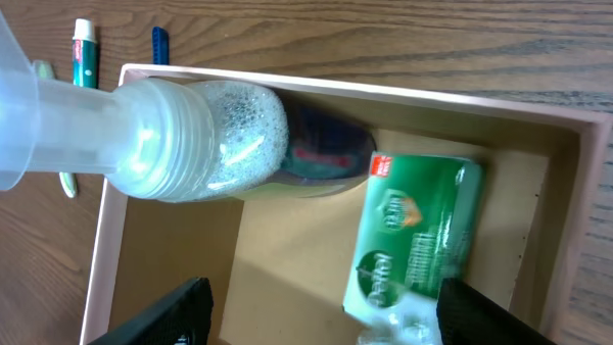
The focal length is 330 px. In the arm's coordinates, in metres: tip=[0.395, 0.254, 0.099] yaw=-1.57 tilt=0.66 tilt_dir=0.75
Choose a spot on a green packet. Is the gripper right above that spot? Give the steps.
Green packet: at (412, 248)
Where the gripper would land: (391, 254)
Error right in the picture: about 0.010 m
Error up in the picture: about 0.004 m
Picture right, in the arm's axes = (cos(yaw), sin(yaw)) = (cos(-1.57), sin(-1.57)) = (0.001, -1.000)
Picture up, in the arm's axes = (-sin(yaw), cos(yaw)) = (1.000, 0.001)
Move = error right * picture right + error up * picture up = 0.010 * (0.001, -1.000) + 0.004 * (1.000, 0.001) = (0.004, -0.010) m
Target = tip + move = (0.395, 0.254) + (0.004, -0.010) = (0.399, 0.244) m
Distance to move = sqrt(0.004^2 + (-0.010)^2) = 0.011 m
Lined up (within 0.02 m)? 0.011 < 0.02, so yes
